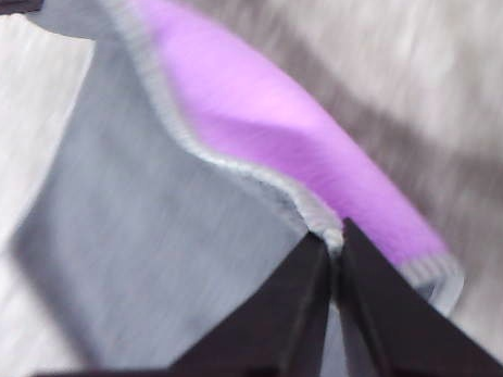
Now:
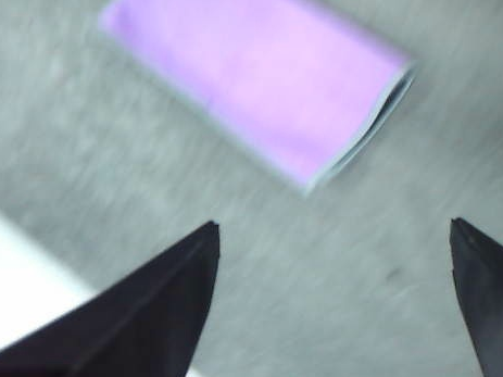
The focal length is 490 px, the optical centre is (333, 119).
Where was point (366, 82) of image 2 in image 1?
out of view
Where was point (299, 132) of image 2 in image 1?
out of view
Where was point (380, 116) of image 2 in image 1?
out of view
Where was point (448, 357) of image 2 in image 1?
out of view
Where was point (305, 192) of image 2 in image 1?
out of view
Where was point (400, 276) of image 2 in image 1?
out of view
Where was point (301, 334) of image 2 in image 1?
out of view
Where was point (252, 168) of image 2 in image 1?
out of view
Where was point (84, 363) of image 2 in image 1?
on the gripper
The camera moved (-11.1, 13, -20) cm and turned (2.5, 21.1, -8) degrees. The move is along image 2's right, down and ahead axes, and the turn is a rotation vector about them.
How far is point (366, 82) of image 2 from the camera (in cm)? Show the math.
Match in image 1: out of view, so can't triangulate
Estimated depth ≈ 32.8 cm
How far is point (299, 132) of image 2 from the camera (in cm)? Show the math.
Match in image 1: out of view, so can't triangulate
Estimated depth ≈ 33.7 cm
